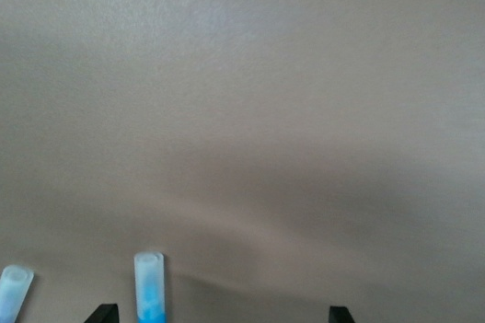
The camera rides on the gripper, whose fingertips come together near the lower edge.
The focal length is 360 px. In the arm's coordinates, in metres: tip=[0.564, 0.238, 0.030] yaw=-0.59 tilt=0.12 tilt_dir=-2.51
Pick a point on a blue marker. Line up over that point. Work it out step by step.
Blue marker: at (148, 262)
Where the gripper would land: (234, 276)
Offset right in the picture ≈ -0.047 m
Offset up in the picture ≈ 0.009 m
Picture right, in the arm's axes = (cos(yaw), sin(yaw)) = (cos(-0.59), sin(-0.59)) = (0.831, -0.556)
Picture up, in the arm's axes = (-sin(yaw), cos(yaw)) = (0.556, 0.831)
Move = offset right · picture right + offset up · picture up = -0.047 · (0.831, -0.556) + 0.009 · (0.556, 0.831) = (-0.034, 0.034) m
New position = tip + move = (0.564, 0.238) + (-0.034, 0.034) = (0.530, 0.272) m
Distance to move = √((-0.034)² + 0.034²) = 0.048 m
Lined up already (within 0.02 m)? 0.048 ≥ 0.02, so no
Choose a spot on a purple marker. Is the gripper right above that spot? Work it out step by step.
Purple marker: at (15, 280)
Where the gripper would land: (234, 276)
Offset right in the picture ≈ -0.125 m
Offset up in the picture ≈ -0.001 m
Picture right, in the arm's axes = (cos(yaw), sin(yaw)) = (cos(-0.59), sin(-0.59)) = (0.831, -0.556)
Picture up, in the arm's axes = (-sin(yaw), cos(yaw)) = (0.556, 0.831)
Move = offset right · picture right + offset up · picture up = -0.125 · (0.831, -0.556) + (-0.001) · (0.556, 0.831) = (-0.104, 0.069) m
New position = tip + move = (0.564, 0.238) + (-0.104, 0.069) = (0.460, 0.307) m
Distance to move = √((-0.104)² + 0.069²) = 0.125 m
Lined up (within 0.02 m)? 0.125 ≥ 0.02, so no
